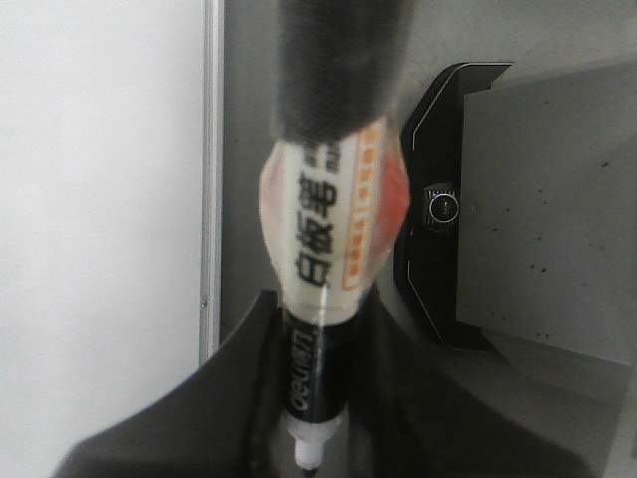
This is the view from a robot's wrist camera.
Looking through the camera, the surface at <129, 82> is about 30.1 cm away.
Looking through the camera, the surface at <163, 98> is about 32.0 cm away.
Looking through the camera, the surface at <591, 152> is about 52.0 cm away.
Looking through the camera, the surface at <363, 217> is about 8.2 cm away.
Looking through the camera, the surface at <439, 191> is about 85.5 cm away.
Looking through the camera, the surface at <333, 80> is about 6.7 cm away.
